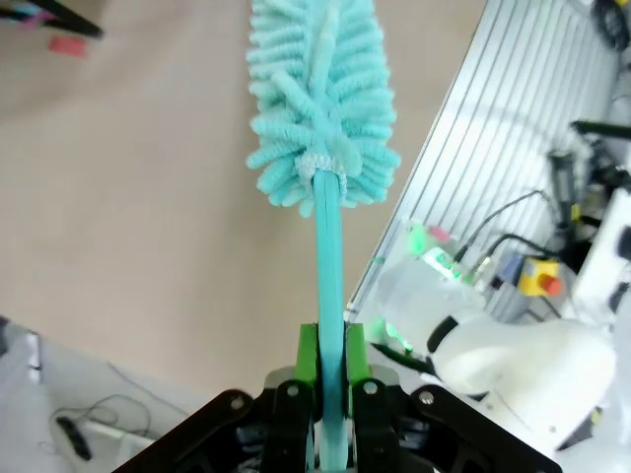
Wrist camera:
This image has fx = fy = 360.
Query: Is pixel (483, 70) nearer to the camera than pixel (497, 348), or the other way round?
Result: pixel (497, 348)
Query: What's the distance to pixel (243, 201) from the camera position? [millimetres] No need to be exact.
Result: approx. 389 mm
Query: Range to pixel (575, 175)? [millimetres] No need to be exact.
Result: approx. 599 mm
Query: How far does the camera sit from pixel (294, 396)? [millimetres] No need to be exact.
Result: approx. 103 mm
